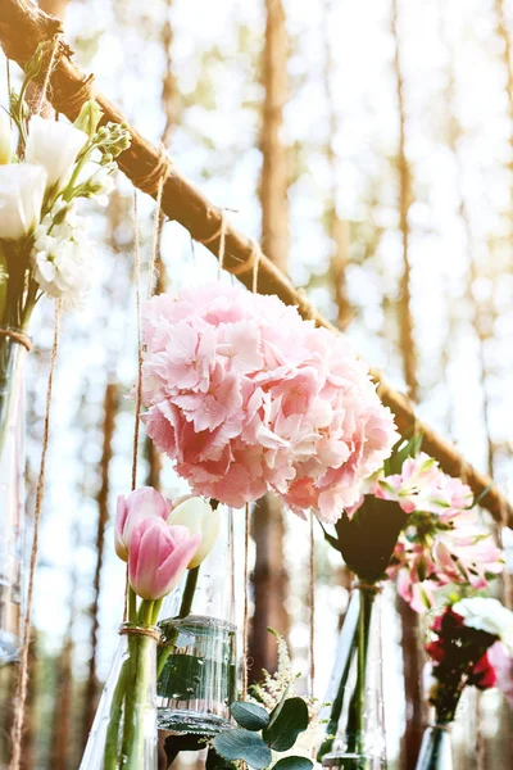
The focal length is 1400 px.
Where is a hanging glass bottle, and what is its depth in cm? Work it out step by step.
Location: (200, 644)
Edge pixels: (187, 732), (226, 508)
Apparent size = √((226 − 187)² + (732 − 508)²) = 227 px
Physical size ≈ 16.1 cm
Depth = focal length × physical size ÷ apparent size = 1400 × 16.1 ÷ 227 = 99.3 cm
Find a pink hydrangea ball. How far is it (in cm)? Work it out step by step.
Location: (260, 402)
Edge pixels: (145, 322), (368, 474)
Apparent size = √((368 − 145)² + (474 − 322)²) = 270 px
Physical size ≈ 18.9 cm
Depth = focal length × physical size ÷ apparent size = 1400 × 18.9 ÷ 270 = 98.0 cm
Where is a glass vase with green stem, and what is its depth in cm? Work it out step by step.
Location: (359, 639)
Edge pixels: (349, 768), (372, 496)
Apparent size = √((372 − 349)² + (768 − 496)²) = 273 px
Physical size ≈ 23.5 cm
Depth = focal length × physical size ÷ apparent size = 1400 × 23.5 ÷ 273 = 120.5 cm
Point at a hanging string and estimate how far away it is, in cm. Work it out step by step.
Location: (140, 336)
Edge pixels: (132, 490), (135, 190)
Apparent size = √((135 − 132)² + (490 − 190)²) = 300 px
Physical size ≈ 22.7 cm
Depth = focal length × physical size ÷ apparent size = 1400 × 22.7 ÷ 300 = 105.9 cm
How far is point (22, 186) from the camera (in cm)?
88.0
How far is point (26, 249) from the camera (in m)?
0.890
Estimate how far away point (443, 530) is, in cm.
129.5
